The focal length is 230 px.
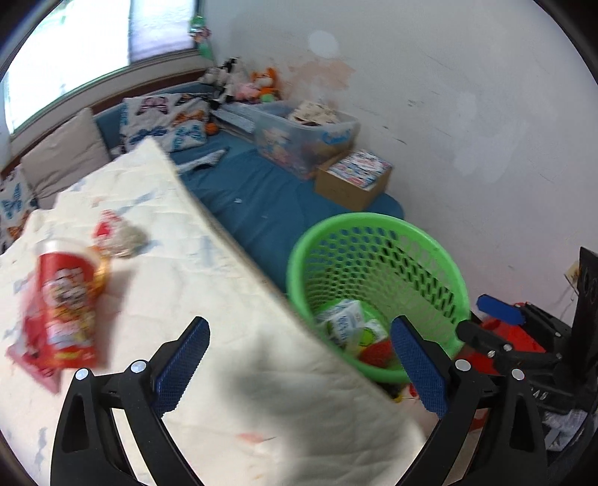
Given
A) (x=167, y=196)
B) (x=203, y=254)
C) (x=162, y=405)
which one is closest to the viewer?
(x=162, y=405)

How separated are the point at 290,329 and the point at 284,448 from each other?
107mm

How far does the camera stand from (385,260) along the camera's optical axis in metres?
0.417

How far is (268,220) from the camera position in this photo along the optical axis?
0.741m

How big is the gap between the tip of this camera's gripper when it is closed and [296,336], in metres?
0.074

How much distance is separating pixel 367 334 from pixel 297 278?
253 millimetres

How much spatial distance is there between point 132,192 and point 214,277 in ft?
0.847

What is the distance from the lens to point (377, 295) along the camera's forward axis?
0.475 meters

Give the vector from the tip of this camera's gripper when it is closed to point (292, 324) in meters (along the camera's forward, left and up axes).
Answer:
(0.071, 0.005, -0.029)

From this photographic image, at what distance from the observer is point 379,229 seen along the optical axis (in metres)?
0.379

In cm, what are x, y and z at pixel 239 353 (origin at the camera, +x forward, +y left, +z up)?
(18.0, 5.1, -8.4)

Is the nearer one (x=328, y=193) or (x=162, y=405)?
(x=162, y=405)

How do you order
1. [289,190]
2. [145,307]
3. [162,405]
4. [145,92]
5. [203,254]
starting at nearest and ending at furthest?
[162,405] < [145,307] < [203,254] < [289,190] < [145,92]

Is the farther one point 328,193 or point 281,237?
point 328,193

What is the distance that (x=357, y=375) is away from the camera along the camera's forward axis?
17.7 cm

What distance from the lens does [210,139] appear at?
3.914 feet

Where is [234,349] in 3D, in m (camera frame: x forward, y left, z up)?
(0.182, 0.055, -0.082)

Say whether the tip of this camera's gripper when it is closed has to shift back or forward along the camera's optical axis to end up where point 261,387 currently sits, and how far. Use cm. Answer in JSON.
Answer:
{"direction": "forward", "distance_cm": 3.2}

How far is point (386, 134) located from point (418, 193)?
0.882 ft

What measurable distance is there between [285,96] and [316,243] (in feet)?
3.753

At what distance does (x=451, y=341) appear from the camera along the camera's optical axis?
23.7cm

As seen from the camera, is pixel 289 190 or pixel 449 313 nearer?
pixel 449 313

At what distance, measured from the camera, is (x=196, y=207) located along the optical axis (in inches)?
11.88

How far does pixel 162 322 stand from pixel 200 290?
0.051 metres

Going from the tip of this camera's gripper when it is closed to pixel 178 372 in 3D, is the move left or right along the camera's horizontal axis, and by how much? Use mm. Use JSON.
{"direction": "left", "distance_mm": 47}

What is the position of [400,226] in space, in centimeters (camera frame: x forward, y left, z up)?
(36.5, -17.5, 4.8)

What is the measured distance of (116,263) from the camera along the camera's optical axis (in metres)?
0.222
